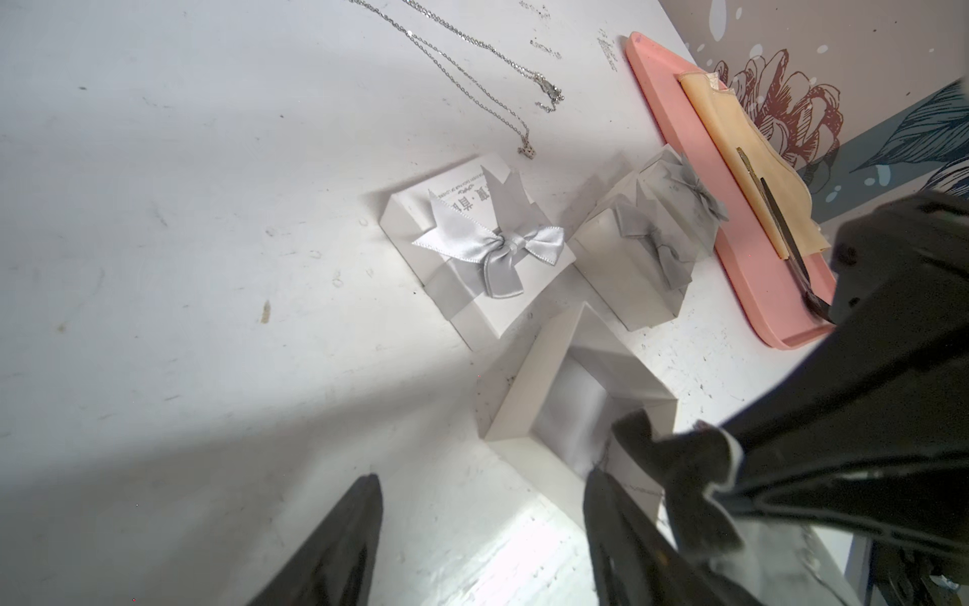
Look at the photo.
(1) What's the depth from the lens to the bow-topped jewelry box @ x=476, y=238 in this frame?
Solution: 15.4 cm
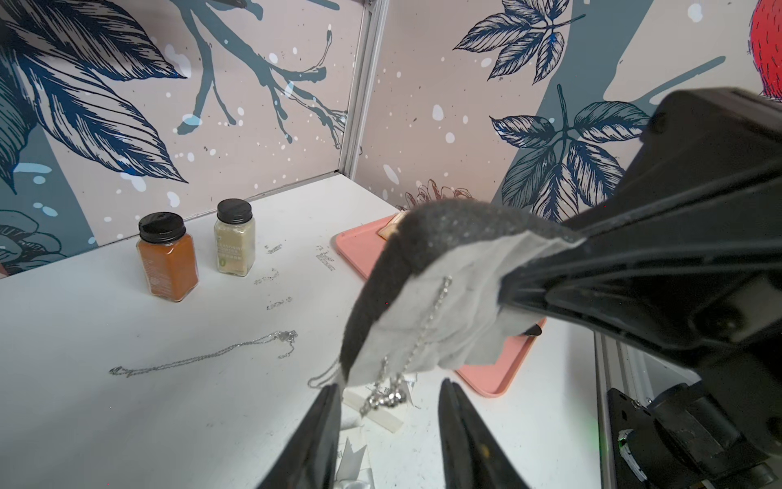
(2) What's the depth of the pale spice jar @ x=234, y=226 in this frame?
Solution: 37.8 cm
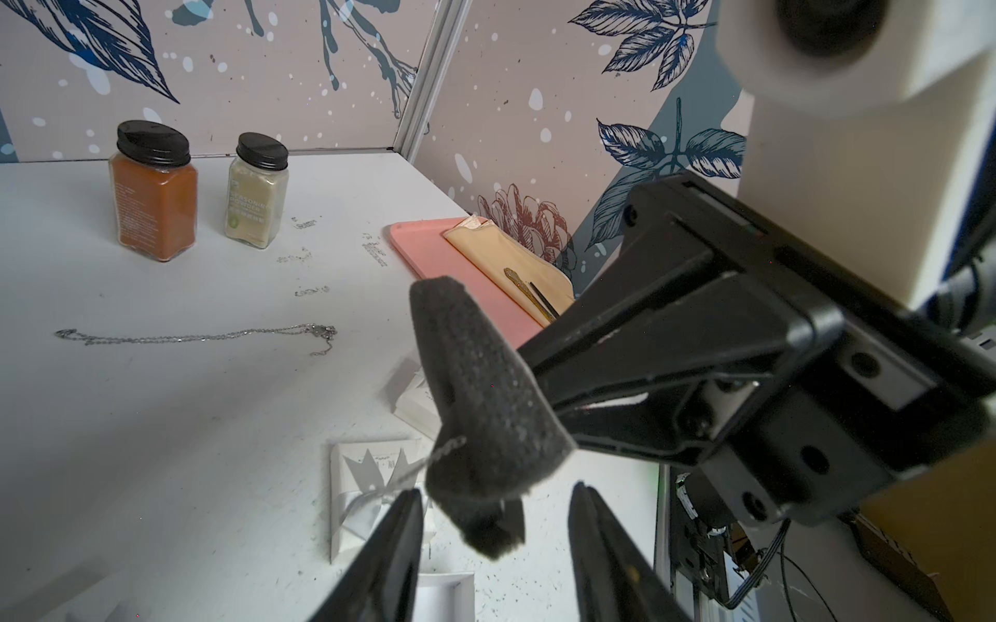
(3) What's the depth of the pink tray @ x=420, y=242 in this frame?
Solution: 56.1 cm
